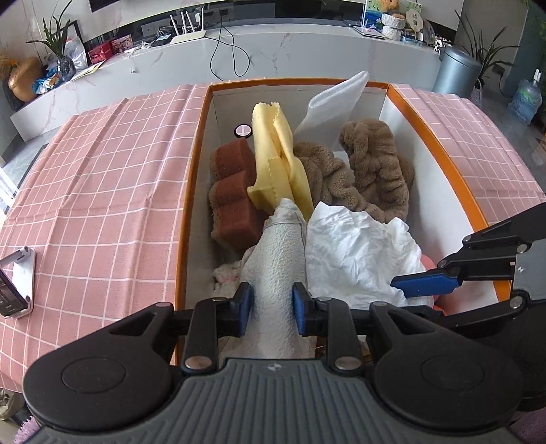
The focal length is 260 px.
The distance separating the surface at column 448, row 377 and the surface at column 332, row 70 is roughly 157 cm.
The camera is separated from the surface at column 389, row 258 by 19 cm.
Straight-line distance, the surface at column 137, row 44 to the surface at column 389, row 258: 183 cm.
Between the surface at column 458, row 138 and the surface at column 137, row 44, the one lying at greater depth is the surface at column 137, row 44.
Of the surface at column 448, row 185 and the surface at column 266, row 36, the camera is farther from the surface at column 266, row 36.
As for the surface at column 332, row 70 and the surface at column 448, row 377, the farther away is the surface at column 332, row 70.
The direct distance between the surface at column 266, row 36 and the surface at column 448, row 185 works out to 133 cm.
